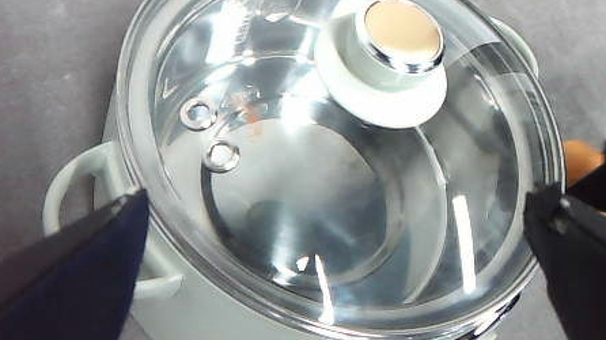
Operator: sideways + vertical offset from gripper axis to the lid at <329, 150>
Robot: Go 0.3 inches left and 4.7 inches down.
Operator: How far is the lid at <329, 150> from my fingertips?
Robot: Something like 11.4 inches.
